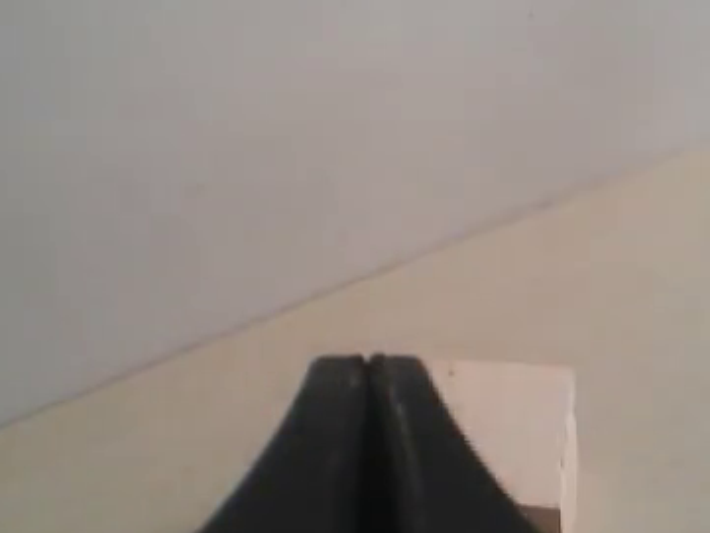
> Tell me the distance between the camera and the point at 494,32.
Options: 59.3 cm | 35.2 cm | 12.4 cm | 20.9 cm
59.3 cm
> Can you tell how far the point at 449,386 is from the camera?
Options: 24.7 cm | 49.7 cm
49.7 cm
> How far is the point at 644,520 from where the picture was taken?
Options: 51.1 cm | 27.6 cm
51.1 cm
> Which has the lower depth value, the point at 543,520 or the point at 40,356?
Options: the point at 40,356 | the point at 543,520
the point at 543,520
